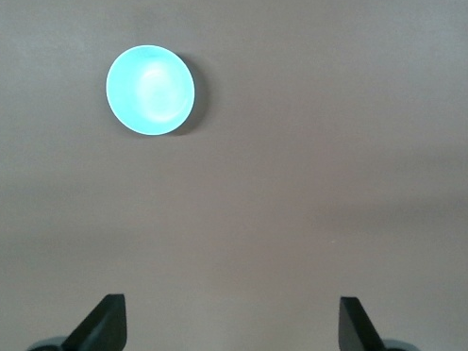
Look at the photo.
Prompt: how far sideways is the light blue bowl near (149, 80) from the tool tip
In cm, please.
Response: left 14.6 cm

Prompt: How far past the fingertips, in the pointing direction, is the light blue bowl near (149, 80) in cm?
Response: about 38.5 cm

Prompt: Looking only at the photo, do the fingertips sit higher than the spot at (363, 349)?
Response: yes

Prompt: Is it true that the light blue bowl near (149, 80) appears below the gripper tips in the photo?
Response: no

